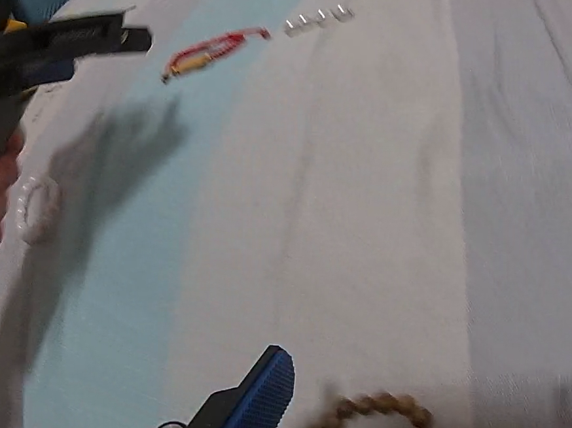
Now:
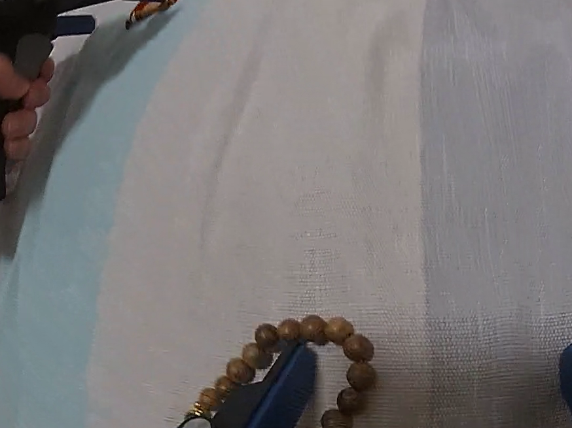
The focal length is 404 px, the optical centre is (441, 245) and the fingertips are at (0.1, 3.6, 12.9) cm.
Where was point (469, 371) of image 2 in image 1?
out of view
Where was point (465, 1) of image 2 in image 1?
[496, 103]
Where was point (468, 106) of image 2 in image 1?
[503, 215]
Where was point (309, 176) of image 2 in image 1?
[371, 271]
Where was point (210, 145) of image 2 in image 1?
[275, 233]
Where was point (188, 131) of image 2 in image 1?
[250, 215]
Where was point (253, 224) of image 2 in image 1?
[324, 311]
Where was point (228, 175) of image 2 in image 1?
[296, 264]
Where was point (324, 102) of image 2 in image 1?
[379, 204]
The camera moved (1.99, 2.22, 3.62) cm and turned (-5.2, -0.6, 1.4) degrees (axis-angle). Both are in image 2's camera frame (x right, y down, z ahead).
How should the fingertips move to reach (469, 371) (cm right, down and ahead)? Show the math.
Same point in image 1: out of view, so can't triangulate
Depth by eye: about 11.4 cm
Right of the camera = (x - centre x) * depth / focal length = (469 - 441) * 11.4 / 404 = 0.8 cm
Down from the camera = (y - centre y) * depth / focal length = (371 - 245) * 11.4 / 404 = 3.6 cm
From the fingertips = (right, down, depth) - fingertips = (0.8, 3.6, 11.4) - (0.1, 3.6, 12.9) = (0.7, 0.0, -1.5) cm
If I closed now, would that point be between the fingertips? yes
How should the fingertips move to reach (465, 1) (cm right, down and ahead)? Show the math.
Same point in image 1: (496, 103)
Lens distortion: too large to triangulate
Depth by eye: about 17.7 cm
Right of the camera: about 1.2 cm
Down from the camera: about -12.4 cm
From the fingertips = (right, down, depth) - fingertips = (1.2, -12.4, 17.7) - (0.1, 3.6, 12.9) = (1.1, -16.0, 4.8) cm
If I closed now, would that point be between the fingertips? no
